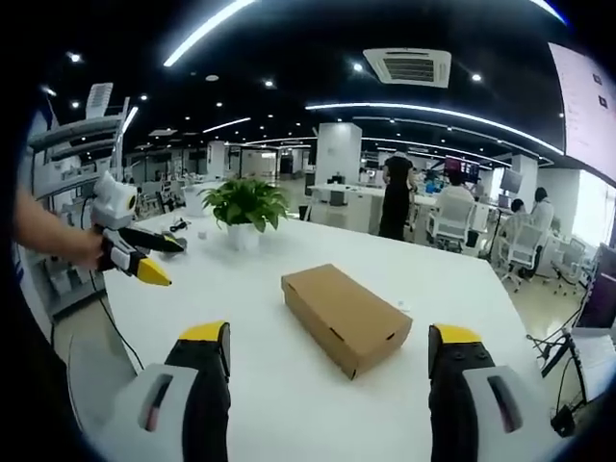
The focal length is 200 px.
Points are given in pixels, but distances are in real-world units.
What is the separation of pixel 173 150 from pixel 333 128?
210.79 inches

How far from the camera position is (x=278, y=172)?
231.50 inches

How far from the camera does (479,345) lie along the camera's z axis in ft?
0.22

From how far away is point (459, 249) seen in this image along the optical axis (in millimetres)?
2216

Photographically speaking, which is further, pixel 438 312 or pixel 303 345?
pixel 438 312

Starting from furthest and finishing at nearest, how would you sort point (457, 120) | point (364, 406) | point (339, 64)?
point (457, 120)
point (339, 64)
point (364, 406)

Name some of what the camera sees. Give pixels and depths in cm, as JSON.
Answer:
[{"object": "plant", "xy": [245, 207], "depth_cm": 75.1}]

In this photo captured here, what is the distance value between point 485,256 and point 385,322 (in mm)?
3852

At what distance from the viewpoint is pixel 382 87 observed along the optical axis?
8.951ft

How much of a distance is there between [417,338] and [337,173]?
5588mm

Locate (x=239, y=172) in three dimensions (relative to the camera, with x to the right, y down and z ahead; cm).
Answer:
(-277.1, -205.3, 600.0)

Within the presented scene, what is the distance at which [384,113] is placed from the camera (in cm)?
421.8

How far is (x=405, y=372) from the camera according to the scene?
0.32 meters

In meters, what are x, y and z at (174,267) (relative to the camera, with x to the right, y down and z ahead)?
(-0.585, 0.124, 0.631)

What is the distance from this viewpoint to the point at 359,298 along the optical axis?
1.416 ft

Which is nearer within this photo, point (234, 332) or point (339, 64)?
point (234, 332)

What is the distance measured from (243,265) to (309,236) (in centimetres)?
43.6

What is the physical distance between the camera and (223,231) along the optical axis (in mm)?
1059
